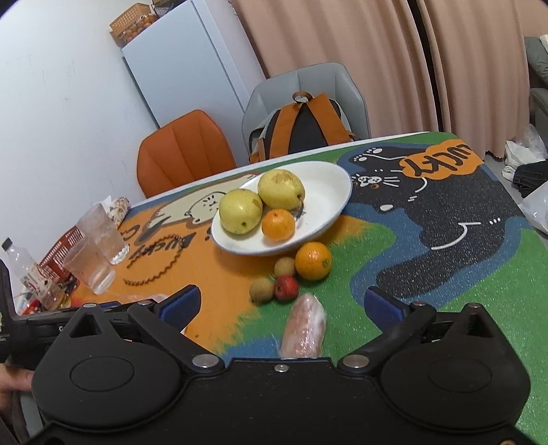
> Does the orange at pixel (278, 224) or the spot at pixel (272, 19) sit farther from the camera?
The spot at pixel (272, 19) is farther.
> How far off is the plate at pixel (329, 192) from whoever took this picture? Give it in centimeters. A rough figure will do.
36 centimeters or so.
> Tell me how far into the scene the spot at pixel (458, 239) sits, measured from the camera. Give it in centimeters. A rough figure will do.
Close to 23 centimeters.
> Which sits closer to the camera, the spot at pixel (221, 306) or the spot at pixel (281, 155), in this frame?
Should be the spot at pixel (221, 306).
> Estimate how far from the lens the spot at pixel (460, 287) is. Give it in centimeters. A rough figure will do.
19 centimeters.
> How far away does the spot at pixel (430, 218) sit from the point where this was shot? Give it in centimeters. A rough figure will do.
27 centimeters or so.
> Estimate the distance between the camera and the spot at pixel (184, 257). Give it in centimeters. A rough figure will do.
40 centimeters or so.
